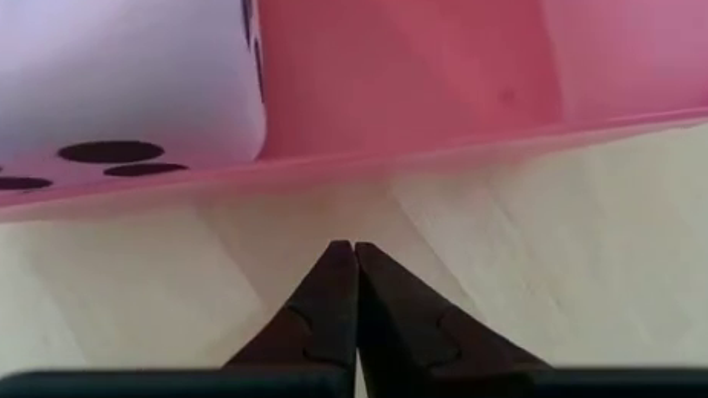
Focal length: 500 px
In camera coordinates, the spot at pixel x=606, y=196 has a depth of 152 millimeters.
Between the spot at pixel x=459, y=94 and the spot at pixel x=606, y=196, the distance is 53 millimeters.
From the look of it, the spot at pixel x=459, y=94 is 149 millimeters from the camera.
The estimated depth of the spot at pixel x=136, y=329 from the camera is 135 millimeters.
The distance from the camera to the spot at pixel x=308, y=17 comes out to 148 millimeters.
